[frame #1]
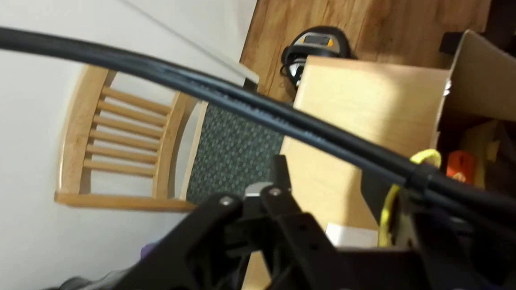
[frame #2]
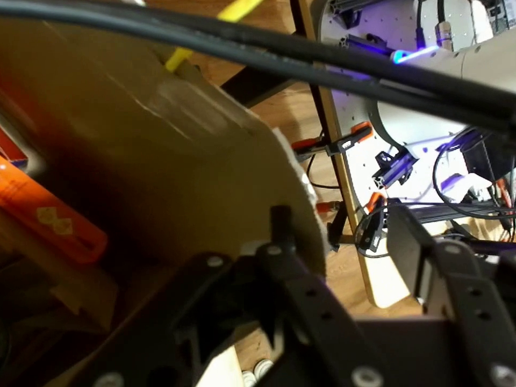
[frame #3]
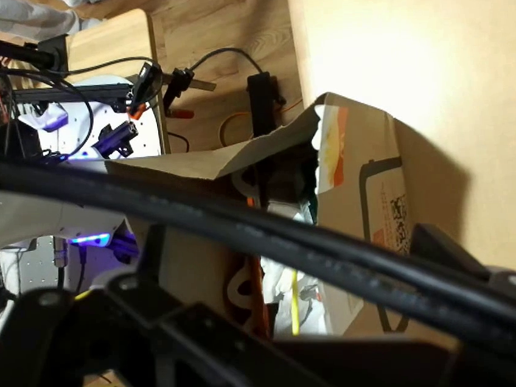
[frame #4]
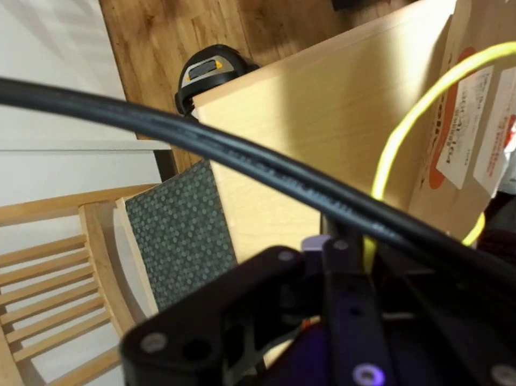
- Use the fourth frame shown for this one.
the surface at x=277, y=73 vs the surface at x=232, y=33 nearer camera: The surface at x=277, y=73.
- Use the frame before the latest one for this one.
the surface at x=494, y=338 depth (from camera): 9.3 cm.
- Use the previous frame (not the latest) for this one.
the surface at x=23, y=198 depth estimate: 61.8 cm.
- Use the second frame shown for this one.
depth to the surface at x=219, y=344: 11.8 cm.
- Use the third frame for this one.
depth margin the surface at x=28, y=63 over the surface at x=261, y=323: 31.6 cm.
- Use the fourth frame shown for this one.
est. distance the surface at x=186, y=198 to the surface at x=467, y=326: 101.2 cm.
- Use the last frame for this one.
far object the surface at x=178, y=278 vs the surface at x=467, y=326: The surface at x=178, y=278.
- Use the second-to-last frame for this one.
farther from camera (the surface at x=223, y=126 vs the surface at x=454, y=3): The surface at x=223, y=126.
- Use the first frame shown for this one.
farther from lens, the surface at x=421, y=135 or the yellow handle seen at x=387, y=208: The surface at x=421, y=135.
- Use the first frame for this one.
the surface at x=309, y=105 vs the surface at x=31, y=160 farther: The surface at x=31, y=160.
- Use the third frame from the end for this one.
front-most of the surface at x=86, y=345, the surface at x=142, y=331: The surface at x=142, y=331.
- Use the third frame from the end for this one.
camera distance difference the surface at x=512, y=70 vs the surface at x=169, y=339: 39.5 cm.
